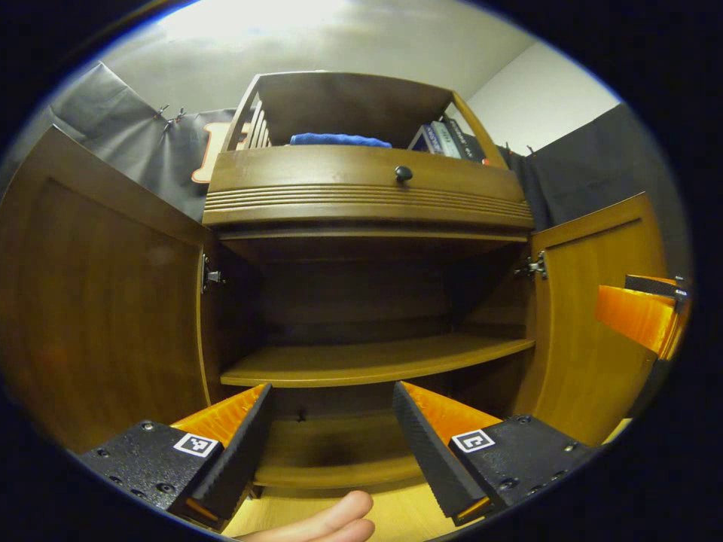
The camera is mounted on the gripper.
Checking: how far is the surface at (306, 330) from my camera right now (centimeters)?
59.8 centimeters

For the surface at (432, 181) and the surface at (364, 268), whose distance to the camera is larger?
The surface at (364, 268)

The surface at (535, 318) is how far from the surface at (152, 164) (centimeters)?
113.3 centimeters

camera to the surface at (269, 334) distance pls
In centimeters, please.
57.7 centimeters

